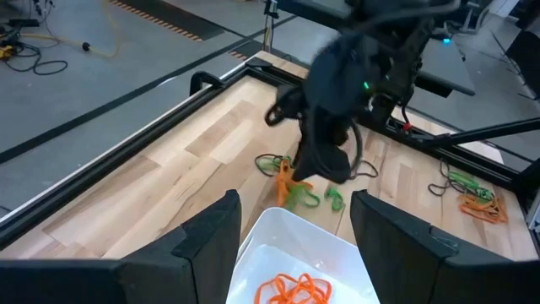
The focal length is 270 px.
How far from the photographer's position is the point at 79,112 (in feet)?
5.68

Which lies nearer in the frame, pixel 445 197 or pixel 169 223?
pixel 169 223

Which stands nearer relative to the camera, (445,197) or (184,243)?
(184,243)

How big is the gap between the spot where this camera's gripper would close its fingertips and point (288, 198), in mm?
369

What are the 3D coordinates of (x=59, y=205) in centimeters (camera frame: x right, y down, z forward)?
(-29.0, 6.9, 36.8)

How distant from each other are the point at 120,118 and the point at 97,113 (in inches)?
5.95

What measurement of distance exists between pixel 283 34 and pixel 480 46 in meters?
3.83

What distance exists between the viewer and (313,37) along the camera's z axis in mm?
3408

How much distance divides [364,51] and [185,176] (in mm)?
338

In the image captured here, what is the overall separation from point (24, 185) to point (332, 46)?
1.63 m

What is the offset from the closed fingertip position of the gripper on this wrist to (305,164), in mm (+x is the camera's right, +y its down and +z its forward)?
(30, -8, 217)

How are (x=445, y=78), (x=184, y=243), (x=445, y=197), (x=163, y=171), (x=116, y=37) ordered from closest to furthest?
(x=184, y=243) → (x=163, y=171) → (x=445, y=197) → (x=445, y=78) → (x=116, y=37)

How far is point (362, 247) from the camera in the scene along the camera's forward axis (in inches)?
3.73

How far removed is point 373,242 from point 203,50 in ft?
9.51

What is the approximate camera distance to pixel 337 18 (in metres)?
0.92

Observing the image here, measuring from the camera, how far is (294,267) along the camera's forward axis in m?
0.38

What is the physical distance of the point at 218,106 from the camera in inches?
24.36

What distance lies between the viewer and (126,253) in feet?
1.15

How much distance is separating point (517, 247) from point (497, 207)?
0.09 metres

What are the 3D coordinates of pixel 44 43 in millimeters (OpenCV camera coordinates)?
(-1852, -902, 2197)

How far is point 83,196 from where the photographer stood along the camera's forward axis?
1.287 feet

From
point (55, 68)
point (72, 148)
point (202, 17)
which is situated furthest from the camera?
point (202, 17)

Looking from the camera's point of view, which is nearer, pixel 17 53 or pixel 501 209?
pixel 501 209

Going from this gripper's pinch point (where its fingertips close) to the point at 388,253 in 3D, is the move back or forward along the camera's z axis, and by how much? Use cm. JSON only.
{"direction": "back", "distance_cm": 3.2}

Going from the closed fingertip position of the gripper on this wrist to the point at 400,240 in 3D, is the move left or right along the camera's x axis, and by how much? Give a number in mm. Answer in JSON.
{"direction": "right", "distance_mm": 24}

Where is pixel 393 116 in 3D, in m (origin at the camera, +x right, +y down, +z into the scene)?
(0.338, -0.107, 0.759)

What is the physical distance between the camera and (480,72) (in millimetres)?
3834
